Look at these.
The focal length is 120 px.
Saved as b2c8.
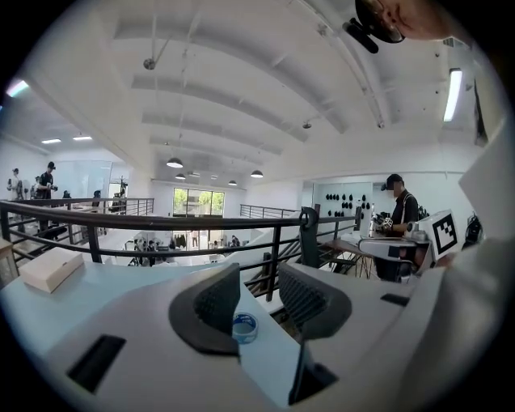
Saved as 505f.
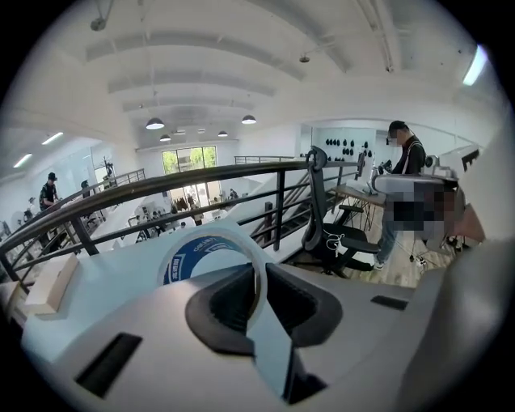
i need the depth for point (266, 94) 3.68 m
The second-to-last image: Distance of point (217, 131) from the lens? 3.87 m
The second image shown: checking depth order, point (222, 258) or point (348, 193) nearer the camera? point (222, 258)
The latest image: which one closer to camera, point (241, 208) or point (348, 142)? point (241, 208)
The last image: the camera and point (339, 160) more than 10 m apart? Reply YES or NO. NO
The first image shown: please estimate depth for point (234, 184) 6.52 m
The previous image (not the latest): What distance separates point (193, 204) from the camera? 6.07 m
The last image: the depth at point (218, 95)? 3.55 m
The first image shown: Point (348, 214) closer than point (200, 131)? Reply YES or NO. NO
